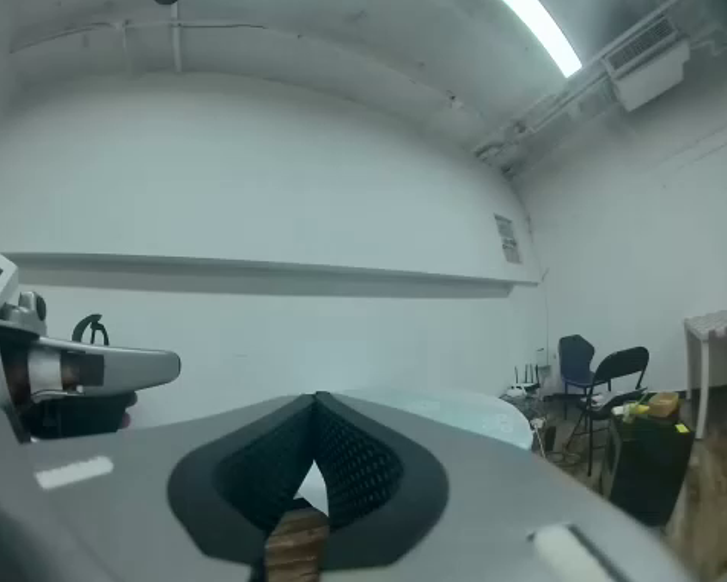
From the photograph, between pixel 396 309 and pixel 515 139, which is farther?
pixel 515 139

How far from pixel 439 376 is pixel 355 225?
4.249 feet

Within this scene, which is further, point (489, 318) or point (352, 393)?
point (489, 318)

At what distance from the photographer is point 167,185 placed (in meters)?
0.908

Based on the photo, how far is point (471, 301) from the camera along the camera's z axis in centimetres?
212.2

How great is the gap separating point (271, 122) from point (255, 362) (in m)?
1.580

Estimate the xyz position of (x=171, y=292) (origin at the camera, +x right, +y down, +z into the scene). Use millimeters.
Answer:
(-1019, 14, 979)

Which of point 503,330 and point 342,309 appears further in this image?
point 503,330

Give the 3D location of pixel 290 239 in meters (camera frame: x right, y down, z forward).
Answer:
(-0.397, -0.291, 1.217)

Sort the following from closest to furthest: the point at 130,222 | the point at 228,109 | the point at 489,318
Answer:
the point at 130,222 → the point at 228,109 → the point at 489,318

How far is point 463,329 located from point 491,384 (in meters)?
0.656

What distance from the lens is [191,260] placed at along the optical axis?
0.974m

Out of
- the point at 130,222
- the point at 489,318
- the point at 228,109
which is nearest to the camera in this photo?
the point at 130,222

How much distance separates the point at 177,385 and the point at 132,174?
47.83 inches

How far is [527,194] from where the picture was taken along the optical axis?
2.785m

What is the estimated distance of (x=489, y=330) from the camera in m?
2.187

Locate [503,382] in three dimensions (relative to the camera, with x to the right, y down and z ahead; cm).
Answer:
(144.0, 91.6, 217.2)

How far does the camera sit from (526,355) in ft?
8.152

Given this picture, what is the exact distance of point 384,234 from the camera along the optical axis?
5.089 feet

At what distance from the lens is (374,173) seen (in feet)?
5.378

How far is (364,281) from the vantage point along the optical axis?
1.594 m

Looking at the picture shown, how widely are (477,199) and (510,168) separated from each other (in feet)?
4.081

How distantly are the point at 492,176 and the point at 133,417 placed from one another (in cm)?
401.8
